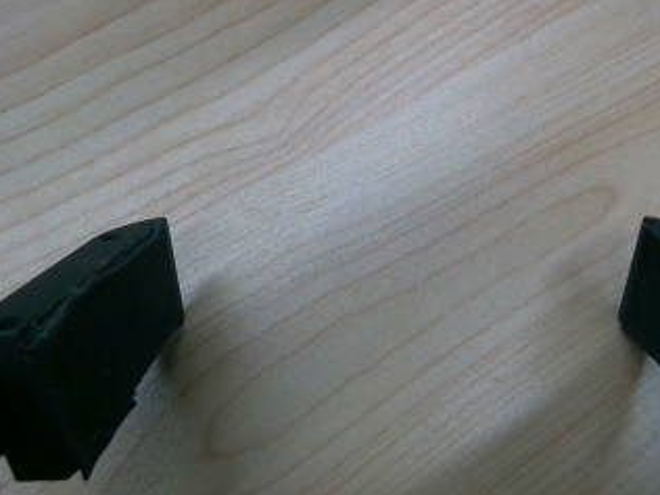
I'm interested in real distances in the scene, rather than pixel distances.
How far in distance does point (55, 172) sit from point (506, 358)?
0.11 m

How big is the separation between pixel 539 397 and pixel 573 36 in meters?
0.10

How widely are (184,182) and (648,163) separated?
0.375ft

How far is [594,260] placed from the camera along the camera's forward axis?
0.10m

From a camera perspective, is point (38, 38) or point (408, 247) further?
point (38, 38)

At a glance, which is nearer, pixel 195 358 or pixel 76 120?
pixel 195 358

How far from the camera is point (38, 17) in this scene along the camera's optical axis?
0.14 metres

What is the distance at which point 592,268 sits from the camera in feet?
0.32

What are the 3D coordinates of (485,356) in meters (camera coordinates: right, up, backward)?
(0.032, -0.023, -0.091)

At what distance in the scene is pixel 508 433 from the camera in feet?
0.28

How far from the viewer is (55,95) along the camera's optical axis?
0.12 meters

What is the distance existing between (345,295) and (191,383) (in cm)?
3.6

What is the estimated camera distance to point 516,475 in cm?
8.3

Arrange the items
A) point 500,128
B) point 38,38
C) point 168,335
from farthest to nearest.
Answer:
point 38,38, point 500,128, point 168,335

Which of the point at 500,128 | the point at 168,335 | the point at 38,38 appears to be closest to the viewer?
the point at 168,335

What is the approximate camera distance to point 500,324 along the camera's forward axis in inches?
3.69

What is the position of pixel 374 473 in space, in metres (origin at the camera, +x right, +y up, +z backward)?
(0.009, -0.043, -0.085)

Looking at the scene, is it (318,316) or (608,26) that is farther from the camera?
(608,26)

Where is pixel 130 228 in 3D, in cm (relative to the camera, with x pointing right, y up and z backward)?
(-3.5, 0.3, -8.3)

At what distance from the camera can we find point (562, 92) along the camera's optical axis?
0.12m

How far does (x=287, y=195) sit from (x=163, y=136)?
36 mm

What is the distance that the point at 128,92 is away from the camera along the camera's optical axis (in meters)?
0.12

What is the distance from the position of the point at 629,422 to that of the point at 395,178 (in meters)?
0.07
